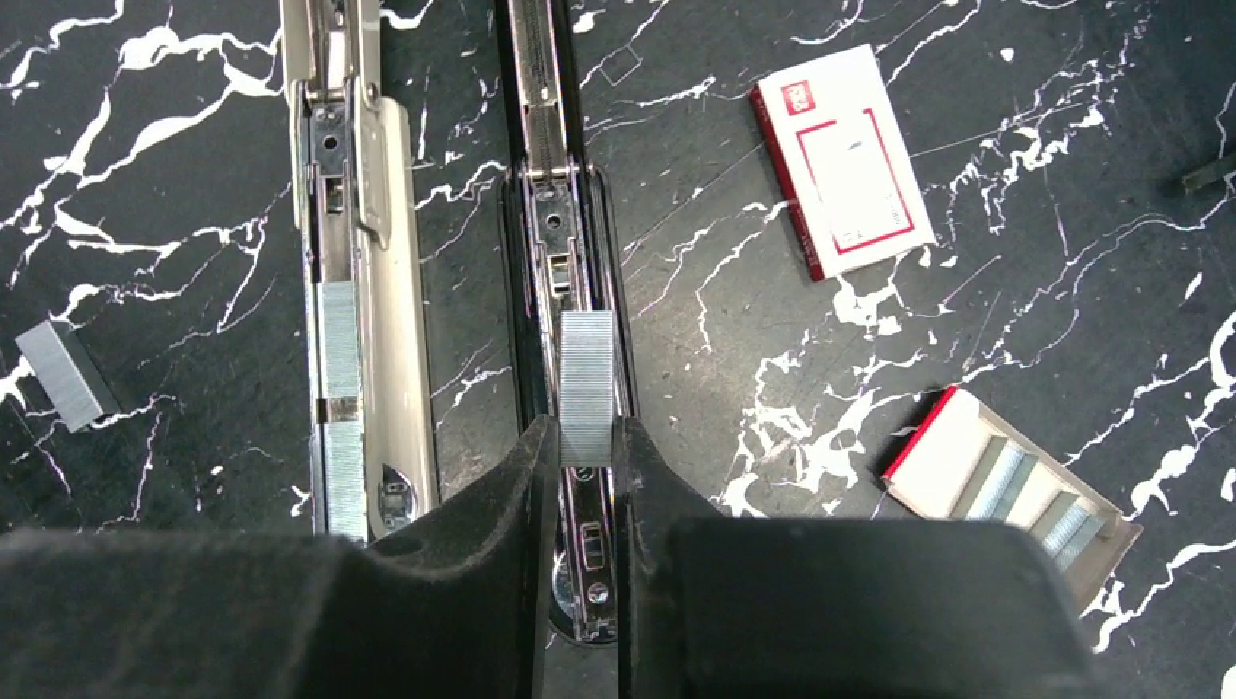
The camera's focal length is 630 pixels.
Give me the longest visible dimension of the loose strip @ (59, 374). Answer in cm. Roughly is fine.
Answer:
around 4 cm
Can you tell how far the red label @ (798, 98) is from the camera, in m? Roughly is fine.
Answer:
around 0.20 m
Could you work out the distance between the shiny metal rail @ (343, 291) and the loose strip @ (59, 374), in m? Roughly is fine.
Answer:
around 0.11 m
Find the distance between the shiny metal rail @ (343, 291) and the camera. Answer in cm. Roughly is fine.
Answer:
around 18 cm
